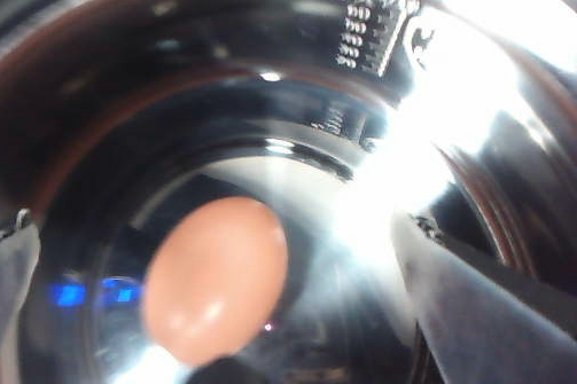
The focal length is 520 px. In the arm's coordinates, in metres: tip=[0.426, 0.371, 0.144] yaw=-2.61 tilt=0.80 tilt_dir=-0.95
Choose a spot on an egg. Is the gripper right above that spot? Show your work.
Egg: at (216, 280)
Going straight down, the gripper lands at: (226, 248)
Gap right in the picture ~ -0.003 m
Gap up in the picture ~ -0.010 m
Picture right, in the arm's axes = (cos(yaw), sin(yaw)) = (cos(-2.61), sin(-2.61)) = (-0.862, -0.507)
Picture up, in the arm's axes = (-sin(yaw), cos(yaw)) = (0.507, -0.862)
Move = gap right * picture right + gap up * picture up = -0.003 * (-0.862, -0.507) + (-0.010) * (0.507, -0.862) = (-0.002, 0.010) m
New position = tip + move = (0.426, 0.371) + (-0.002, 0.010) = (0.424, 0.381) m
Length of the move = sqrt((-0.002)**2 + 0.010**2) = 0.010 m
Lined up (within 0.02 m)? 0.010 < 0.02, so yes
